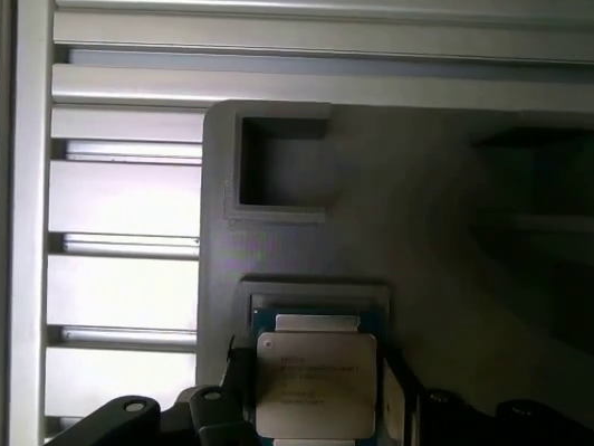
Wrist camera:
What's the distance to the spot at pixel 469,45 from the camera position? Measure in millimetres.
186mm
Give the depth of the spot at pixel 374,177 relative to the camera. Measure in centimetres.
18cm
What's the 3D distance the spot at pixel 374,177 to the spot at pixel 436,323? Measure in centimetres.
6cm
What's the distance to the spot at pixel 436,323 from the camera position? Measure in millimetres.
181mm
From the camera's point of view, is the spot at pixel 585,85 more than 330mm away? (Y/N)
N
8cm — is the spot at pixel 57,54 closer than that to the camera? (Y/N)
N
